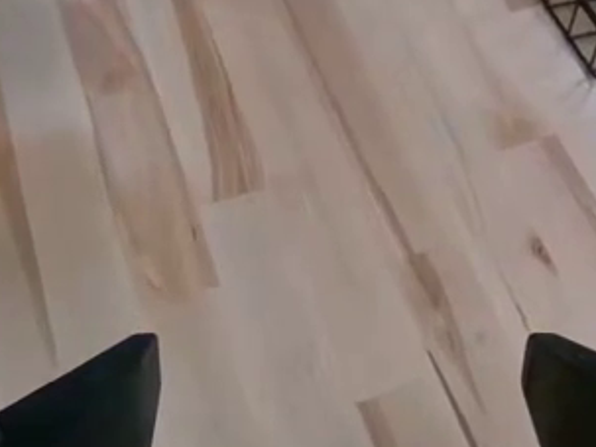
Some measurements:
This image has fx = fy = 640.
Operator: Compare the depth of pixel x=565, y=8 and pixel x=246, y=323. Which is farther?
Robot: pixel x=565, y=8
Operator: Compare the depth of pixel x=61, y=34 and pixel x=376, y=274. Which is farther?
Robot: pixel x=61, y=34
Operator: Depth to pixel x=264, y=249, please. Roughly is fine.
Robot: around 34 cm
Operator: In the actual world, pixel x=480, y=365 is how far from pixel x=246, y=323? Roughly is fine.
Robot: around 12 cm
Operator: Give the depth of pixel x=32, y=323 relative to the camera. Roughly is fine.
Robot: around 32 cm
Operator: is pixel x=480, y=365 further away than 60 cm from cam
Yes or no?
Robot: no
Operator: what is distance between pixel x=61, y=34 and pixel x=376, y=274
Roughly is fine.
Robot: around 25 cm
